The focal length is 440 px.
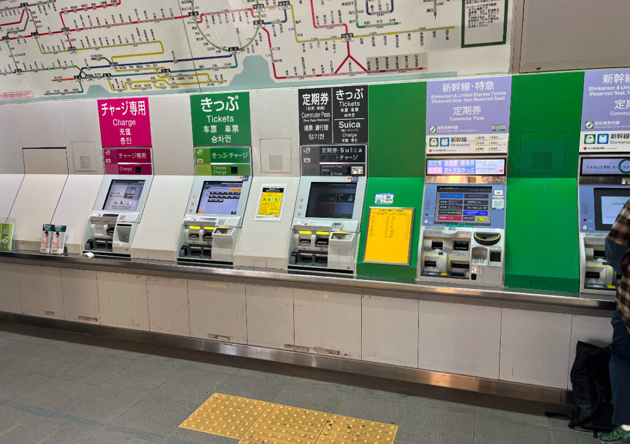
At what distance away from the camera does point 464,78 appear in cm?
336

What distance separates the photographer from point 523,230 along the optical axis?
3172 mm

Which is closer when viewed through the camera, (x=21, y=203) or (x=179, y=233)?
(x=179, y=233)

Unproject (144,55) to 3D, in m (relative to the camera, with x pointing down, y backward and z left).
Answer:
(-1.62, -4.29, 1.65)

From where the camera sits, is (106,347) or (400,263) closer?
(400,263)

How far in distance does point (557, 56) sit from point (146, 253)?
3.72 metres

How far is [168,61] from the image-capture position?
4.26 m

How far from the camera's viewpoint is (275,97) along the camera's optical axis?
12.7ft

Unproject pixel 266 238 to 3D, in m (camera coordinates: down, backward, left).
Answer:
(0.14, -3.77, 0.42)

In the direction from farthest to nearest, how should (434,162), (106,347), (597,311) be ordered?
(106,347) → (434,162) → (597,311)

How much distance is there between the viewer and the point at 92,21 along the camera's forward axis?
424 cm

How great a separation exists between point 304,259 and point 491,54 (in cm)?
217

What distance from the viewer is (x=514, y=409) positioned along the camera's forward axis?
3.12m

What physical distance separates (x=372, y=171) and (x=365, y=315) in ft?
3.88

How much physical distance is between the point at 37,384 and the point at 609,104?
486 centimetres

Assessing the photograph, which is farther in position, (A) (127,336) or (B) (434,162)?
(A) (127,336)

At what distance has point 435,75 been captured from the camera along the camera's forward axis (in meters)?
3.55

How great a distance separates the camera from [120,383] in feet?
11.8

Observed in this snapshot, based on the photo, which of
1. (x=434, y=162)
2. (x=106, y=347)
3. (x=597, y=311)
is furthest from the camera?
(x=106, y=347)

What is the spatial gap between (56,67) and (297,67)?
9.00 ft

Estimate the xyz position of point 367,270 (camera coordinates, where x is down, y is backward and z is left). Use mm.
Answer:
(376, -3434, -409)

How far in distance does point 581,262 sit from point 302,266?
6.60ft

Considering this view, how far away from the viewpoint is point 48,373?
3.80 metres
